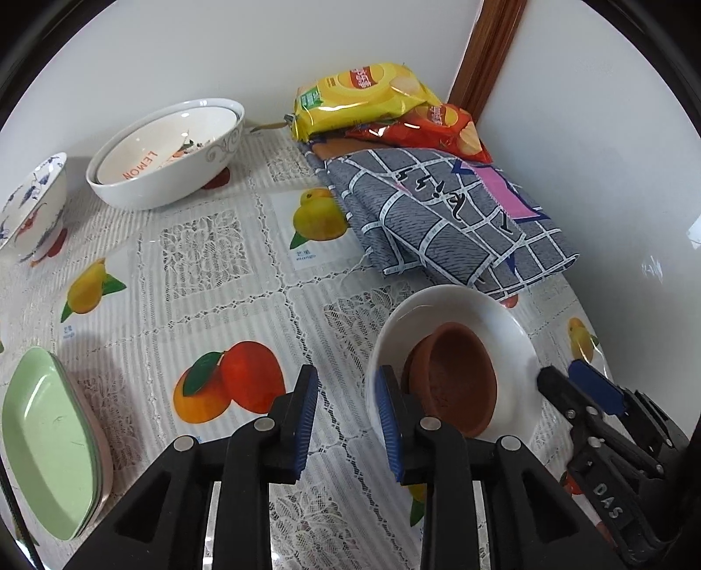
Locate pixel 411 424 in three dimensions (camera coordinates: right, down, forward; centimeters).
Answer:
(2.1, 3.8, 7.9)

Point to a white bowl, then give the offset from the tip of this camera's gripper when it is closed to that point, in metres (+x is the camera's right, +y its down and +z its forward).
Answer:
[517,338], offset (0.118, -0.012, 0.026)

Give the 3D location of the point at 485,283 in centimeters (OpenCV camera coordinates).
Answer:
(12.3, -2.0, 21.7)

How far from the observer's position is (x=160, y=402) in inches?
5.89

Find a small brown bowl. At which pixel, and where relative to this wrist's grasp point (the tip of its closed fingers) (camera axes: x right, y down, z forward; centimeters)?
(456,382), offset (6.7, 1.2, 1.9)

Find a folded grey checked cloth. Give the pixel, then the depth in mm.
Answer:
[443, 219], 179 mm

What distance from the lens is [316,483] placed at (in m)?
0.147

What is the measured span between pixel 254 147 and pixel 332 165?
5.81 inches

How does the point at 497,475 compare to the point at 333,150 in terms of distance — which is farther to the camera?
the point at 333,150

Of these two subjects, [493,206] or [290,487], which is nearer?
[290,487]

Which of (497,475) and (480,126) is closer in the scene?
(497,475)

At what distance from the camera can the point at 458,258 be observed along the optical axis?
0.540 ft

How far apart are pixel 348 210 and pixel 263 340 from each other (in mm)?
141

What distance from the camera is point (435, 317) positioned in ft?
0.536

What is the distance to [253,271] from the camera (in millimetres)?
210

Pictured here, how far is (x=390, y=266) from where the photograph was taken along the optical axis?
0.209 meters

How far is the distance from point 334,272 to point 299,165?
161 millimetres

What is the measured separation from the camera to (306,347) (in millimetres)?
189

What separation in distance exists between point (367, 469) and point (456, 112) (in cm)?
43.8

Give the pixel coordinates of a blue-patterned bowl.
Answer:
[31,211]

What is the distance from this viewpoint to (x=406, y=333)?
15.4 cm
